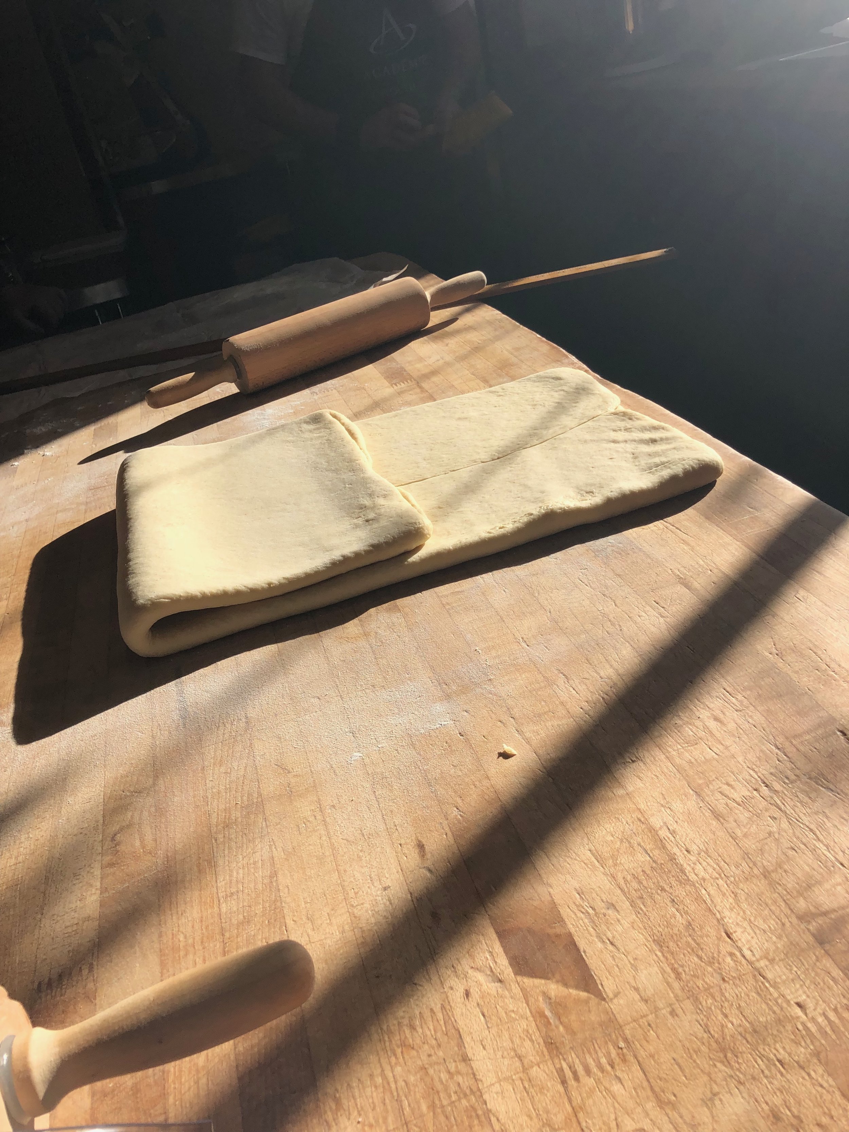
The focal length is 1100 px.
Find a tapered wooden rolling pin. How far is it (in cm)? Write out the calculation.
Location: (317, 336)
Endpoints: (147, 397), (483, 279)
Size in the image = sqrt((483 - 147)^2 + (397 - 279)^2) = 356 px
Real size ≈ 33.9 cm
Depth = focal length * real size / size in the image = 1100 * 33.9 / 356 = 104.7 cm
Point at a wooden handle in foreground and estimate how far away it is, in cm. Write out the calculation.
Location: (163, 1023)
Endpoints: (14, 1082), (310, 965)
Size in the image = sqrt((310 - 14)^2 + (1082 - 965)^2) = 318 px
Real size ≈ 13.1 cm
Depth = focal length * real size / size in the image = 1100 * 13.1 / 318 = 45.3 cm
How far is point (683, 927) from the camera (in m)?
0.516
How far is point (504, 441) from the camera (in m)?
0.836
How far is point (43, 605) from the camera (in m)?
0.768
